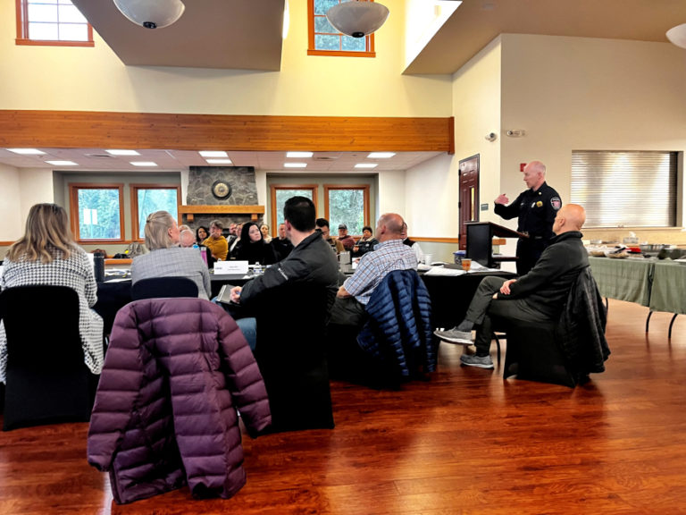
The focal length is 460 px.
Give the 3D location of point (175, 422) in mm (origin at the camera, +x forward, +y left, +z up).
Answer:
(1722, 634, -624)

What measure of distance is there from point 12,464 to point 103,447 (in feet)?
2.88

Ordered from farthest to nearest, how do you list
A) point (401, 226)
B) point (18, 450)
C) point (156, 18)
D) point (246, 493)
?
point (156, 18)
point (401, 226)
point (18, 450)
point (246, 493)

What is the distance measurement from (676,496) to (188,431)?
1910 millimetres

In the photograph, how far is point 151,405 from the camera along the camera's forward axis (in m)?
1.73

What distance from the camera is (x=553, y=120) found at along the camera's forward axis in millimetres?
6516

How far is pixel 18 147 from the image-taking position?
769 cm

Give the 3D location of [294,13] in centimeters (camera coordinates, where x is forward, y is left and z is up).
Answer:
(835, 89, 447)

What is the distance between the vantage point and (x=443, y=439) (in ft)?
7.55

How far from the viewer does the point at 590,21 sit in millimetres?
5930

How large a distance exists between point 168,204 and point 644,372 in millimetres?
10943

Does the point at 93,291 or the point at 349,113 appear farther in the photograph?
the point at 349,113

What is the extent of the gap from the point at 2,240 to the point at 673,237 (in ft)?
40.8

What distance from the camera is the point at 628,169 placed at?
6.80 metres

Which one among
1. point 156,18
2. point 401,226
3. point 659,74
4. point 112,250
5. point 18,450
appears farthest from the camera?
point 112,250

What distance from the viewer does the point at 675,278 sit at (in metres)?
3.71

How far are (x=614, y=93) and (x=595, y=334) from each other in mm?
5222

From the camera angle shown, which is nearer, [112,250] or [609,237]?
[609,237]

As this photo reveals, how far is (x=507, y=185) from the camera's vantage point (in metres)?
6.43

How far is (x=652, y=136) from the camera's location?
264 inches

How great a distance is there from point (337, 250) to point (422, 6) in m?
4.09

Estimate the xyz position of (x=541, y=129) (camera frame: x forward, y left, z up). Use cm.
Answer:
(649, -284, 183)

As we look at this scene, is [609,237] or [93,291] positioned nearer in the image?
[93,291]
